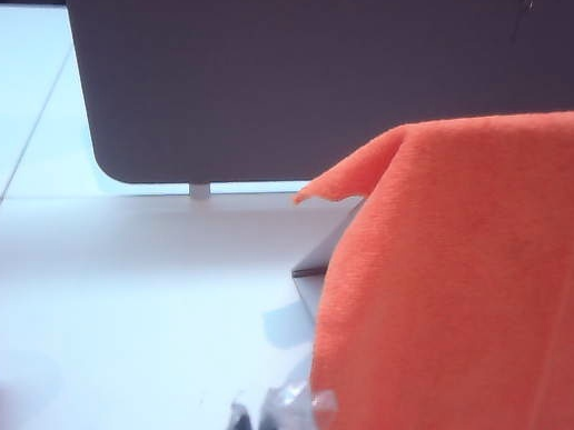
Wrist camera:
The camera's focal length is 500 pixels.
| camera depth of point (170, 265) | 48 centimeters |
| farther of point (367, 285) and point (101, 425) | point (101, 425) |
| Euclidean distance point (37, 85) to point (13, 131) | 15 centimeters |
| point (170, 265) to point (101, 425) straight line | 17 centimeters |
| point (13, 131) camera depth | 66 centimeters |
| farther one between point (7, 12) and point (196, 182) | point (7, 12) |
